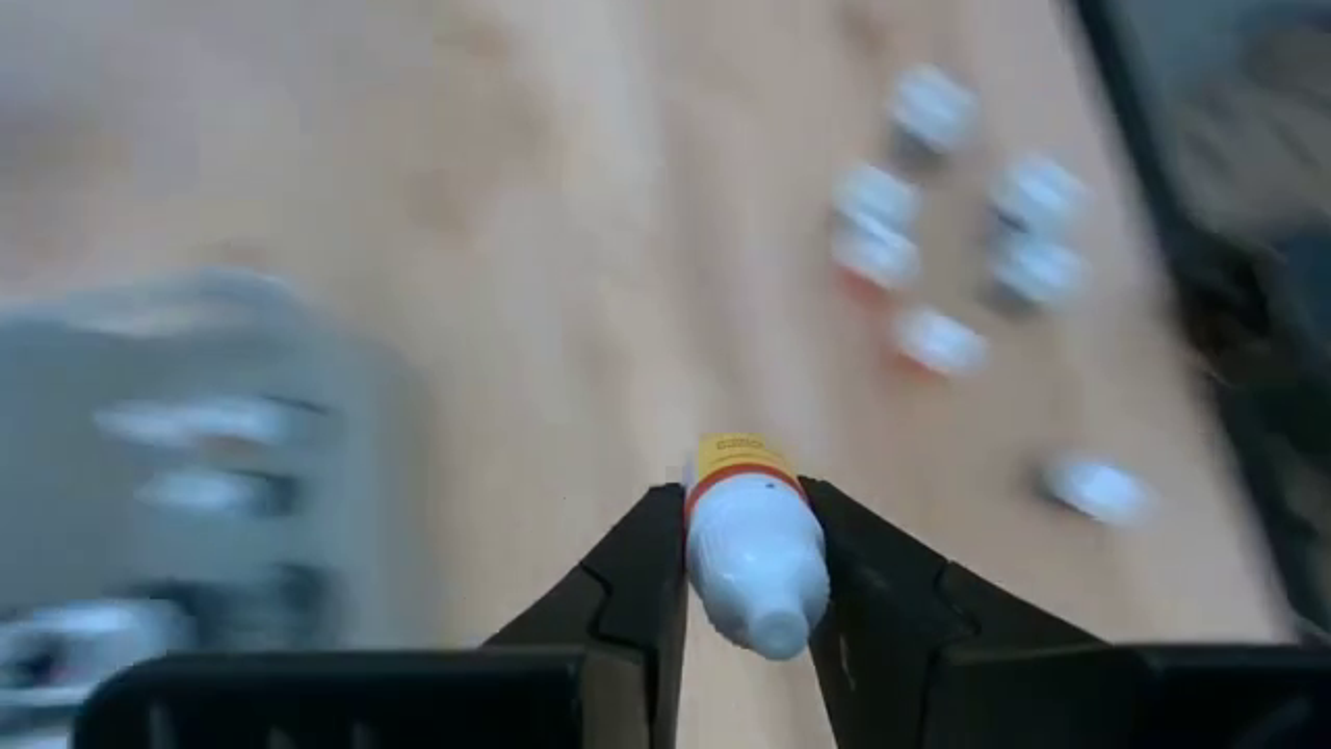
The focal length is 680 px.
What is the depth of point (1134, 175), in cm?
27.1
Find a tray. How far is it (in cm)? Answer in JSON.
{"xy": [211, 479], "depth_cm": 29.0}
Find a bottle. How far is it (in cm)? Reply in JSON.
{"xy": [753, 550], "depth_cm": 7.4}
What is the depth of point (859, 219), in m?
0.242
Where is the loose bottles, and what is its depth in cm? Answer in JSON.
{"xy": [1034, 269], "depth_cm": 22.8}
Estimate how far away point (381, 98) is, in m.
0.315
